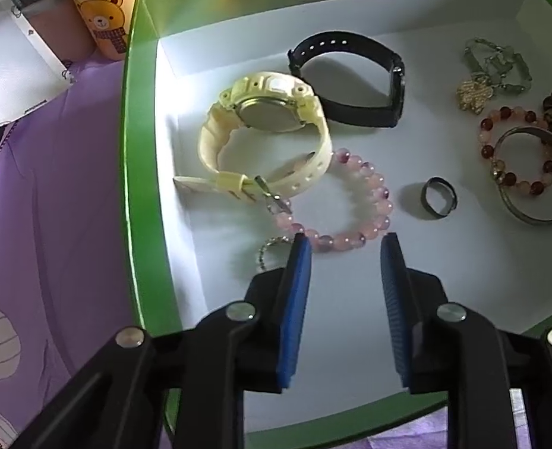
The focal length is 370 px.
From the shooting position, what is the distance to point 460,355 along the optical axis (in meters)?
0.062

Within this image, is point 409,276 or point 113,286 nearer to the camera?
point 409,276

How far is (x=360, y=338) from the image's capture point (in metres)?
0.160

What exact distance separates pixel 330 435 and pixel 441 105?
0.612 ft

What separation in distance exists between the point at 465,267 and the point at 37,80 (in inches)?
10.76

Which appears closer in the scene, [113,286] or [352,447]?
[352,447]

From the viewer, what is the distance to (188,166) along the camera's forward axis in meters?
0.196

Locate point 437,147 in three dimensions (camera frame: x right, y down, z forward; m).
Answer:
(0.089, -0.041, 0.185)

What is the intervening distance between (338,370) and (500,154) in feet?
0.484

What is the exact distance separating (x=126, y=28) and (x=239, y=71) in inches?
3.49

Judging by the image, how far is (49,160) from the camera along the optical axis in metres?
0.210

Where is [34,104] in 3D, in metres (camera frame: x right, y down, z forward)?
(-0.155, -0.062, 0.183)

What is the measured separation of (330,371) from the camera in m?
0.157

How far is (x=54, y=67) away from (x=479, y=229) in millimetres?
275

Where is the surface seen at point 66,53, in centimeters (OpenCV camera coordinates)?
(-17.0, -11.8, 22.8)

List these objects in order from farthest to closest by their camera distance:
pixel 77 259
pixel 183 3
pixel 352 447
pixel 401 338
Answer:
1. pixel 77 259
2. pixel 183 3
3. pixel 352 447
4. pixel 401 338

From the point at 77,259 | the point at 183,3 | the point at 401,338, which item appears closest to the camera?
the point at 401,338

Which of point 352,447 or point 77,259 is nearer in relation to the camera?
point 352,447

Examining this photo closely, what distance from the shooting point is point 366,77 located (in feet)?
0.670

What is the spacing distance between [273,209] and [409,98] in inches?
4.22

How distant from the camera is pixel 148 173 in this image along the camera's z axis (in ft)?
0.464

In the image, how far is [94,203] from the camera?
19.6 centimetres

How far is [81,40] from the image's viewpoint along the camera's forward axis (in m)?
0.223
